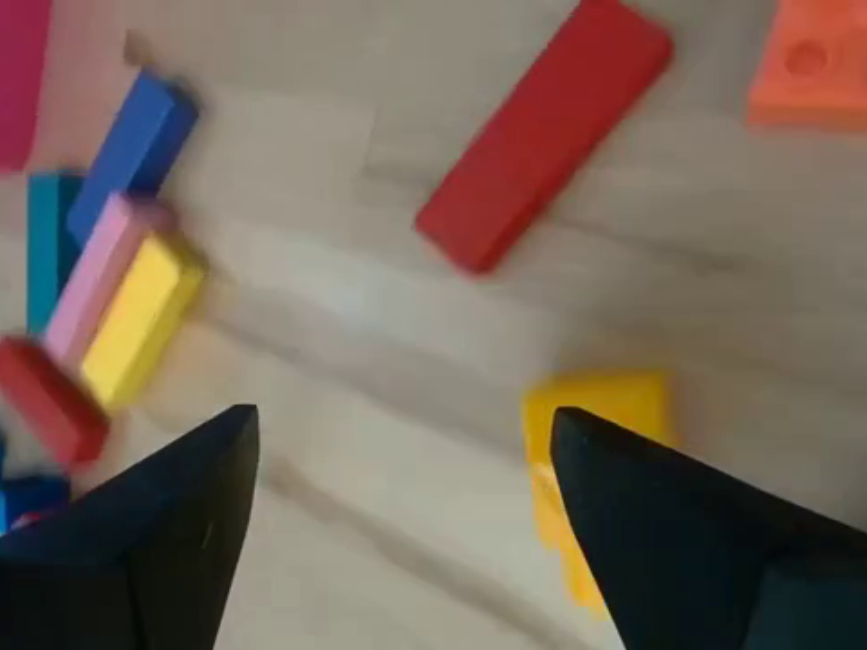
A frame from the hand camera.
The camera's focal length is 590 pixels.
1. Scanning the photo from left to right, which object comes up first: the orange brick at (846, 78) or the red bar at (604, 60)?
the red bar
2. In a left-right flipped copy of this picture, which side would the orange brick at (846, 78) be on relative to the red bar, right or left?
left
